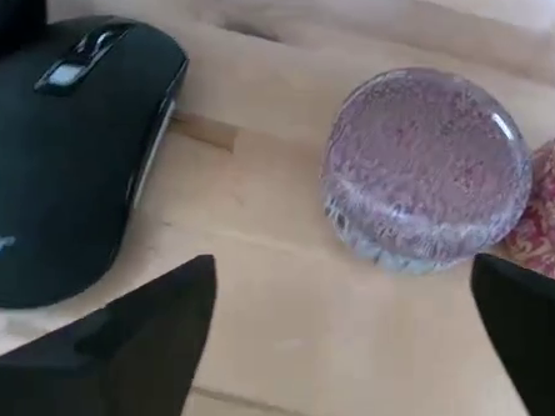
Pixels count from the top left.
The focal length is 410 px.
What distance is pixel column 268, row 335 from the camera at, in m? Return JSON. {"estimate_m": 0.134}
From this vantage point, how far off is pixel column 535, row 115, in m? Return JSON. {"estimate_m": 0.160}
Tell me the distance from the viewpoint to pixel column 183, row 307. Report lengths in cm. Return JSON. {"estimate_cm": 8.5}
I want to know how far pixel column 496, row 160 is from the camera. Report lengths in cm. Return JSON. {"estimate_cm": 10.8}
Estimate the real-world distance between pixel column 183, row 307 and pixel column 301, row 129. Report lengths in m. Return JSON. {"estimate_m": 0.095}
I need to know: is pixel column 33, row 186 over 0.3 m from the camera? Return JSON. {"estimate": false}
